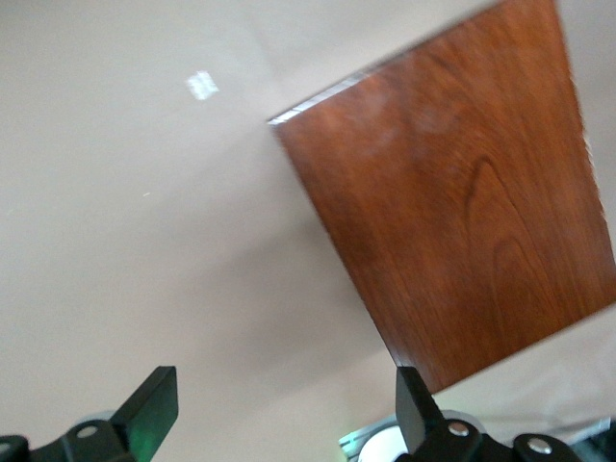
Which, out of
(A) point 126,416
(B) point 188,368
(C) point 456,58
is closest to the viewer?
(A) point 126,416

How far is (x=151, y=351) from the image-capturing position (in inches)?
23.25

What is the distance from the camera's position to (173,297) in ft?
1.863

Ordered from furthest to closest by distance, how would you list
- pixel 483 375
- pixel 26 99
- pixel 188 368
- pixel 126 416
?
pixel 483 375 > pixel 188 368 > pixel 26 99 > pixel 126 416

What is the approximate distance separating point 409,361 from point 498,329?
0.101 metres

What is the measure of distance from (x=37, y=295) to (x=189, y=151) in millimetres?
312

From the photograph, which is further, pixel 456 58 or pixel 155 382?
pixel 456 58

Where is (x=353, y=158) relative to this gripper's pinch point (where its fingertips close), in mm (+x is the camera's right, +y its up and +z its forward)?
(47, 129, 161)

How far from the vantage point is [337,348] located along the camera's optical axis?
2.060 ft

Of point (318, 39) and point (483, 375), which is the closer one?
point (318, 39)

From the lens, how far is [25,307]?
0.546 m

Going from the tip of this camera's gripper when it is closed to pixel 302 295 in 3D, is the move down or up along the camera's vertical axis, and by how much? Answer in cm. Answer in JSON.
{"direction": "down", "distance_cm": 3.4}

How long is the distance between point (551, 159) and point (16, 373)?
0.776m

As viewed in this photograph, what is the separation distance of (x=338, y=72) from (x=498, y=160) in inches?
10.02

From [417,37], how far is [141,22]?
352mm

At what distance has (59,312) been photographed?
55.4 centimetres

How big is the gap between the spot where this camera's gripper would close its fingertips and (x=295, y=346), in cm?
46.9

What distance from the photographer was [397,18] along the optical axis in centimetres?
48.3

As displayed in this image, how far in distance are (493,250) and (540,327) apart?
0.116 meters

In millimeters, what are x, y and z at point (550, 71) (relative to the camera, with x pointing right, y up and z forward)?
(207, 142, 320)

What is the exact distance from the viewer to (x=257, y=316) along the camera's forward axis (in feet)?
1.946

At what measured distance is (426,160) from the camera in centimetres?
33.2

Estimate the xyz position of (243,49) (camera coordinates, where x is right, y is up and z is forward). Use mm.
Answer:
(-86, 238, 476)

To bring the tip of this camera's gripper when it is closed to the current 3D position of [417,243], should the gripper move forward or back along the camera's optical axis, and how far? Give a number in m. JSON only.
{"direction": "forward", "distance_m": 0.192}

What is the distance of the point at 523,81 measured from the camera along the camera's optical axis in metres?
0.320

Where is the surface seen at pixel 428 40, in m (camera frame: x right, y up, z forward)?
(0.097, 0.159, 0.303)

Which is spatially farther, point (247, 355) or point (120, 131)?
point (247, 355)
